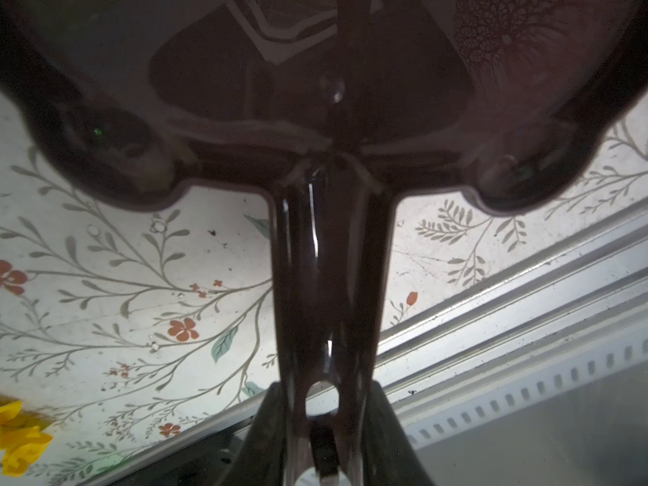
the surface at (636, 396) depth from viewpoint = 21.1 centimetres
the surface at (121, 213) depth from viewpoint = 11.1 centimetres
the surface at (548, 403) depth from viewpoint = 20.6 centimetres
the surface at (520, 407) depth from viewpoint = 20.6 centimetres
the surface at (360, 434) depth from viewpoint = 6.8 centimetres
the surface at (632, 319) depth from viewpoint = 16.4 centimetres
